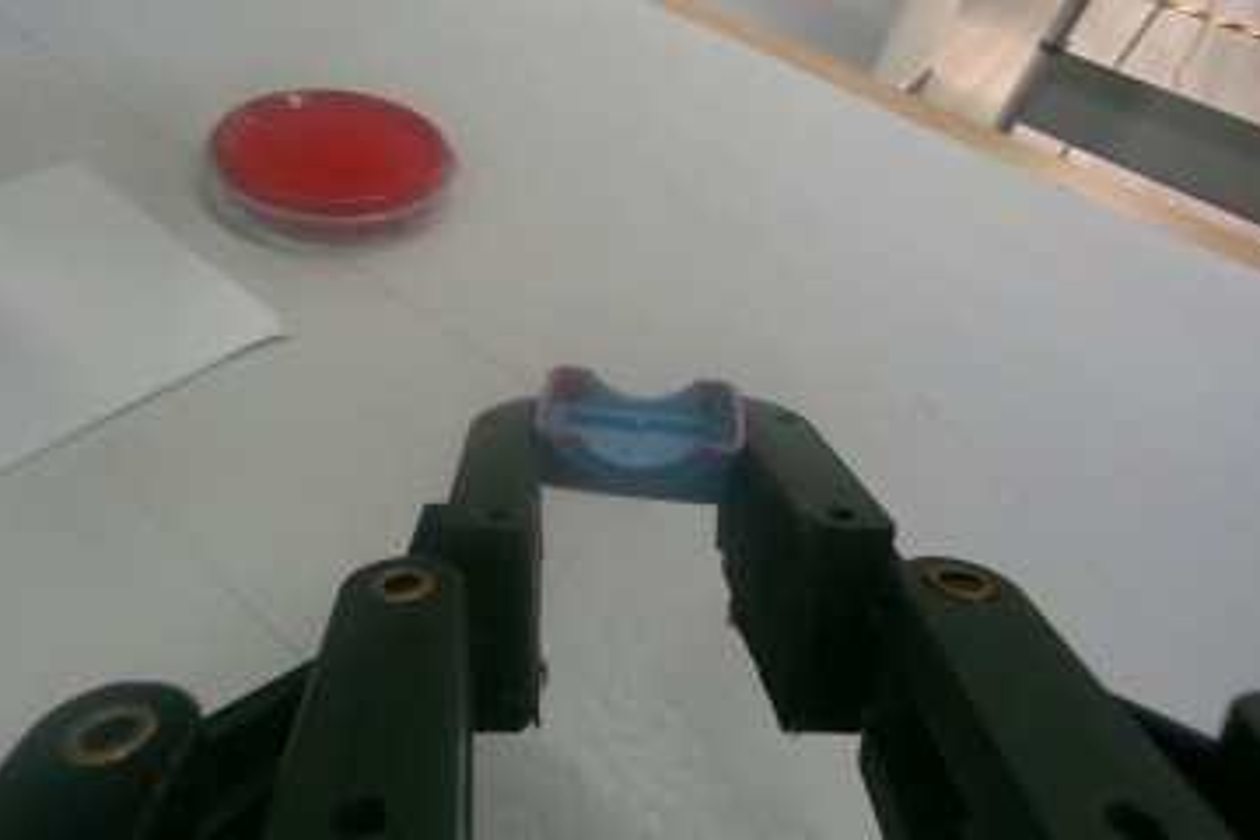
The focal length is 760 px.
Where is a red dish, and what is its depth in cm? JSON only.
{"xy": [330, 159], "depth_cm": 24.6}
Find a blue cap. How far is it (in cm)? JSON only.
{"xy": [638, 432], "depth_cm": 8.4}
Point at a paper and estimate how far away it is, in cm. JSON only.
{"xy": [1, 316], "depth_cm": 19.4}
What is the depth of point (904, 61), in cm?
173.2
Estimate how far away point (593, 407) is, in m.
0.086
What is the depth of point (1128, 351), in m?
0.274
